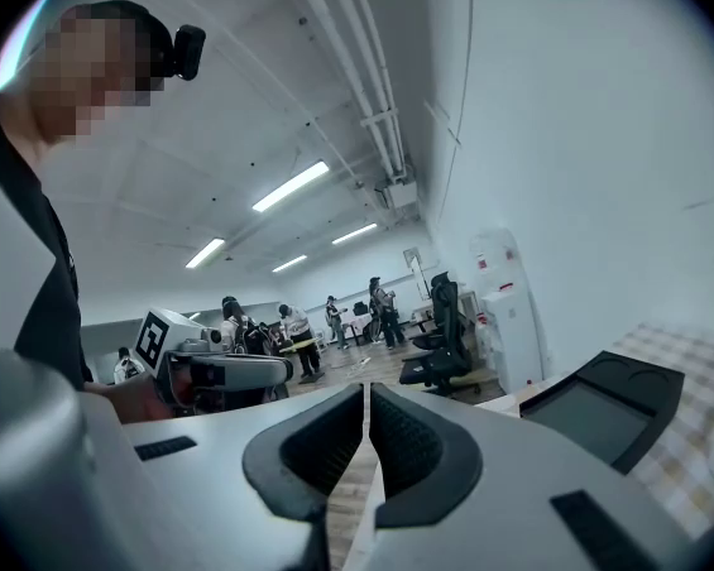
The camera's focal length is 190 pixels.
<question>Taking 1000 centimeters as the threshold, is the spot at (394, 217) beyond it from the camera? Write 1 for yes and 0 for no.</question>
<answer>0</answer>
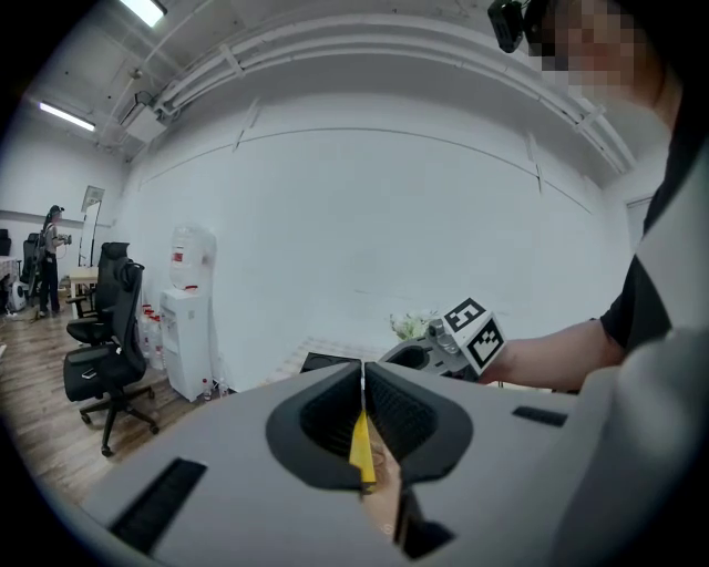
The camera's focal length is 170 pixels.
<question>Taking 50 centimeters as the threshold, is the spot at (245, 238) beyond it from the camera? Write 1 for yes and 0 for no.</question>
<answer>1</answer>
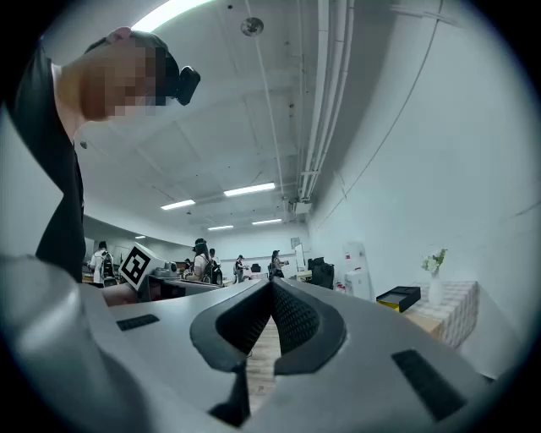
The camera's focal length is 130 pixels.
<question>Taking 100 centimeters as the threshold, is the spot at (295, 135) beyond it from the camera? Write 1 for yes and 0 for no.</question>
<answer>1</answer>
